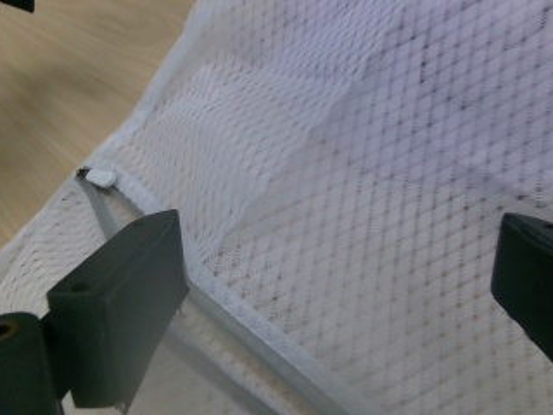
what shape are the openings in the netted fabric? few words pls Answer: Small diamond shapes
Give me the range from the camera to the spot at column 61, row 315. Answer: 6.4 centimetres.
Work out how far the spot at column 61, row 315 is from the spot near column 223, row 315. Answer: 10.3 centimetres.
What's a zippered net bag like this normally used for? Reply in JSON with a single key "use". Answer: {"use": "holding clothes or delicates in the washing machine"}
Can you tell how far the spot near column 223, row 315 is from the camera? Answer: 16.2 centimetres.
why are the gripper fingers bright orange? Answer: They aren't orange, the gripper fingers are dark, close to black.
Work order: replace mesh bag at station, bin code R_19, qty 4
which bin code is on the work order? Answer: The bin code on the work order is R_19.
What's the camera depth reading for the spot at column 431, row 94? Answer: 16.0 centimetres.
